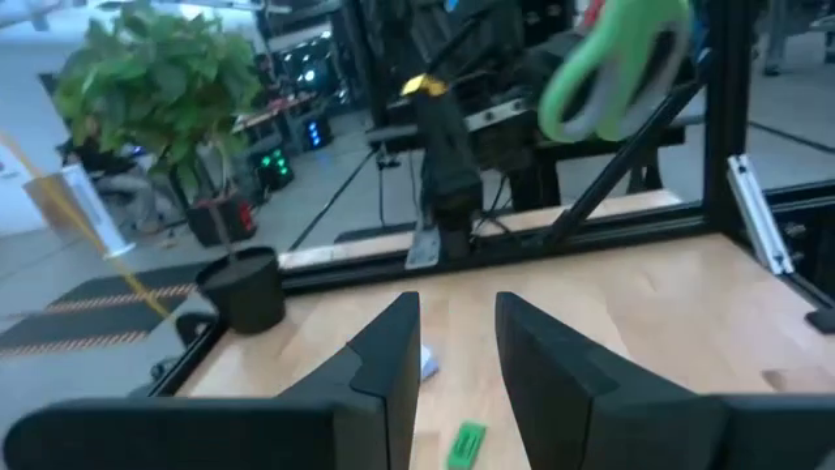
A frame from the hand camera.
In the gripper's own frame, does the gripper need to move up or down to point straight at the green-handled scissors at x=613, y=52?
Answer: Up.
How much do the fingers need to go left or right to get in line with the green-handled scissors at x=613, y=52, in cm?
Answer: 7.4 centimetres to the right.
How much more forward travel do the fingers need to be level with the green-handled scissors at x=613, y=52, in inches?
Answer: About 4.1 inches.
